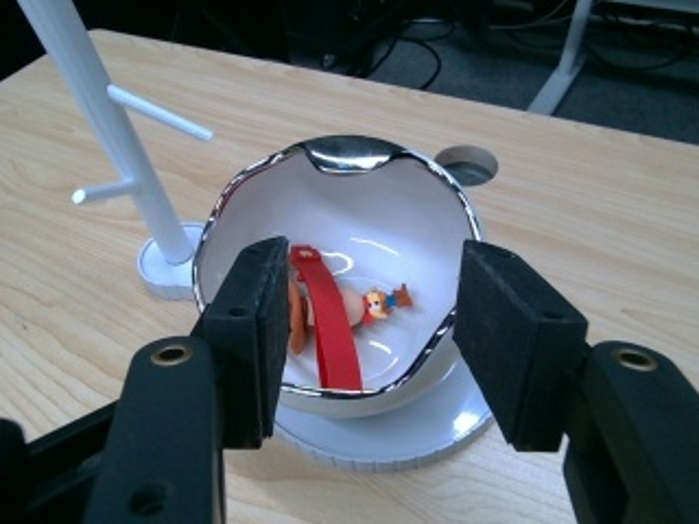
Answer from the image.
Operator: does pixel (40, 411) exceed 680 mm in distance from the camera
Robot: no
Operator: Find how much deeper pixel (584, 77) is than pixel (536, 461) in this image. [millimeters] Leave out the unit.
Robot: 1271
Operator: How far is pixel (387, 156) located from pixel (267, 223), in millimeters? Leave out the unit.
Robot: 86
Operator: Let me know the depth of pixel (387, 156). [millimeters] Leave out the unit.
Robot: 209
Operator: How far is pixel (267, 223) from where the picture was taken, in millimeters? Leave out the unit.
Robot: 263
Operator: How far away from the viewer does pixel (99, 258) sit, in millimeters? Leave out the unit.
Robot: 348
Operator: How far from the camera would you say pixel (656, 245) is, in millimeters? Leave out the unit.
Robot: 307
